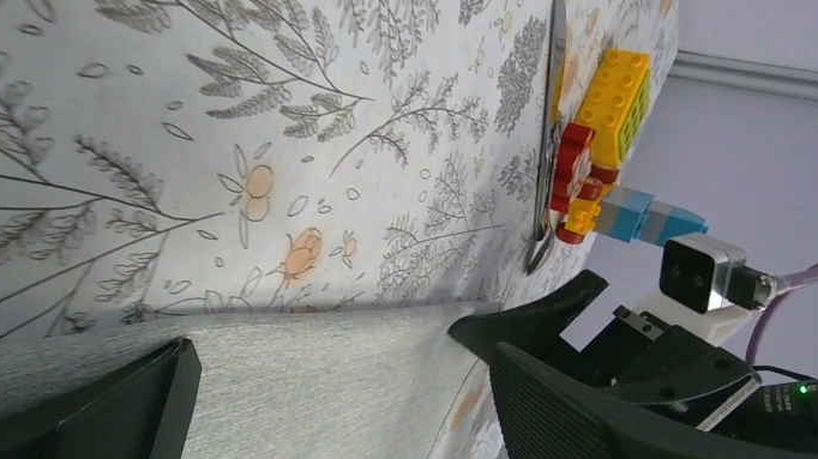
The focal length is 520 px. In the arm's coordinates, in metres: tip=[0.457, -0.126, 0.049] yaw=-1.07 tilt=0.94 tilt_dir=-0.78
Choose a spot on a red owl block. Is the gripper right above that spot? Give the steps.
Red owl block: pixel (577, 137)
Where the gripper would land: (247, 300)
Error right in the picture ≈ 0.324 m
Error up in the picture ≈ -0.037 m (measured in the arm's xy plane; from this camera angle, the point appears above the landing spot)
Picture right, in the arm's axes = (cos(yaw), sin(yaw)) = (cos(-1.07), sin(-1.07)) = (0.480, -0.877)
Picture up, in the arm's axes = (-sin(yaw), cos(yaw)) = (0.877, 0.480)
Move = error right * picture right + error up * picture up = 0.324 * (0.480, -0.877) + (-0.037) * (0.877, 0.480) = (0.123, -0.302) m
New position = tip + move = (0.457, -0.126) + (0.123, -0.302) = (0.580, -0.428) m
Distance to move = sqrt(0.123^2 + (-0.302)^2) = 0.326 m
Lined up (within 0.02 m)? 0.326 >= 0.02, so no
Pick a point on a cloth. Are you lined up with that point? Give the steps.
Cloth: pixel (132, 157)
Where the gripper would land: (247, 300)
Error right in the picture ≈ -0.027 m
Error up in the picture ≈ 0.058 m
Picture right, in the arm's axes = (cos(yaw), sin(yaw)) = (cos(-1.07), sin(-1.07)) = (0.480, -0.877)
Picture up, in the arm's axes = (-sin(yaw), cos(yaw)) = (0.877, 0.480)
Move = error right * picture right + error up * picture up = -0.027 * (0.480, -0.877) + 0.058 * (0.877, 0.480) = (0.038, 0.052) m
New position = tip + move = (0.457, -0.126) + (0.038, 0.052) = (0.495, -0.074) m
Distance to move = sqrt(0.038^2 + 0.052^2) = 0.064 m
Lined up (within 0.02 m)? 0.064 >= 0.02, so no
